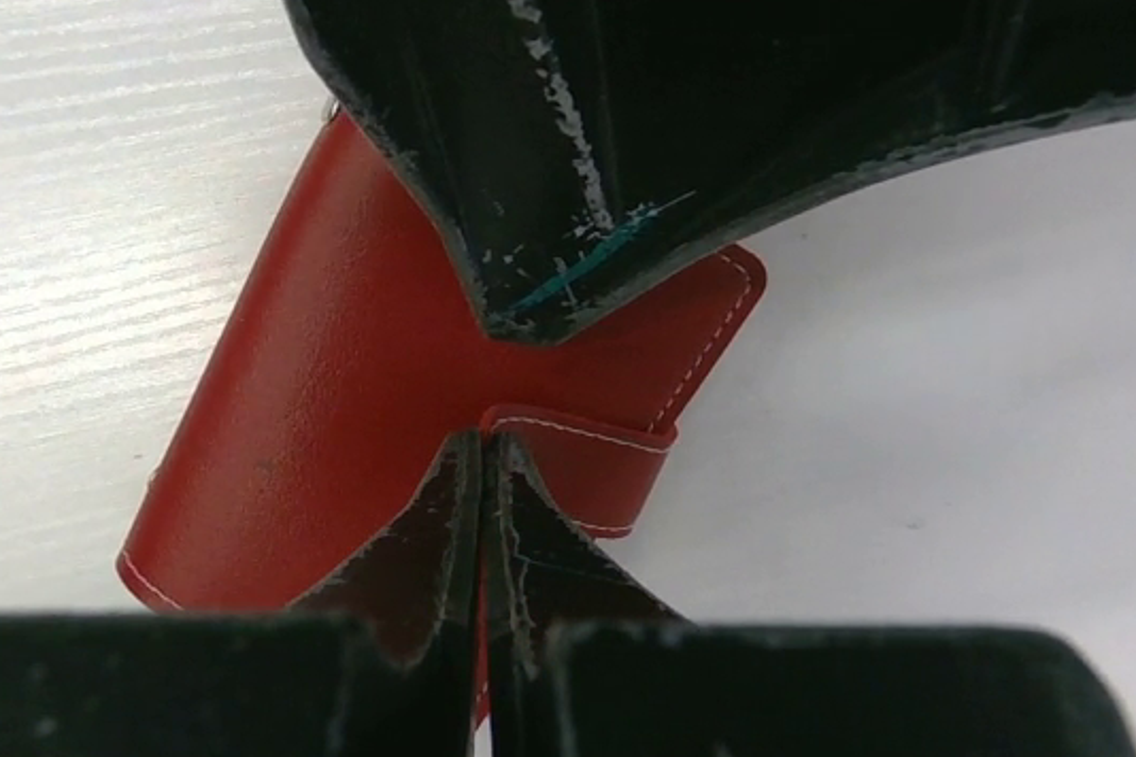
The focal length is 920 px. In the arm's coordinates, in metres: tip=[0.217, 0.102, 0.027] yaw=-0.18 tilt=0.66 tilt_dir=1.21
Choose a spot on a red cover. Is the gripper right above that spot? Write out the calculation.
Red cover: pixel (360, 368)
Where the gripper would land: (465, 404)
Offset right in the picture ≈ -0.020 m
Offset up in the picture ≈ 0.013 m
Picture right, in the arm's axes = (cos(yaw), sin(yaw)) = (cos(-0.18), sin(-0.18)) = (0.984, -0.179)
Picture up, in the arm's axes = (-sin(yaw), cos(yaw)) = (0.179, 0.984)
Move = offset right × picture right + offset up × picture up = -0.020 × (0.984, -0.179) + 0.013 × (0.179, 0.984) = (-0.017, 0.016) m
Goal = tip + move = (0.217, 0.102) + (-0.017, 0.016) = (0.200, 0.118) m
Distance to move = √((-0.017)² + 0.016²) = 0.023 m
Lined up (within 0.02 m)? 0.023 ≥ 0.02, so no
